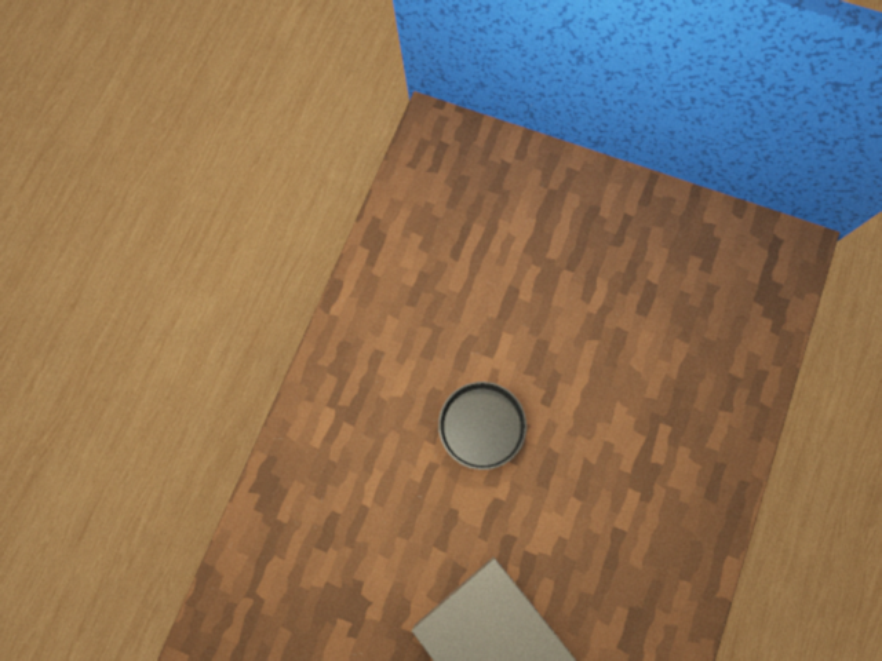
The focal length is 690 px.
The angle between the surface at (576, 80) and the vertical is 0 degrees.
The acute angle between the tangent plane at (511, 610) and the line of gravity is 90 degrees.
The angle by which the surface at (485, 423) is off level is 0 degrees.
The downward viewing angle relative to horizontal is 76 degrees.
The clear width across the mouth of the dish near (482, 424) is 11cm.
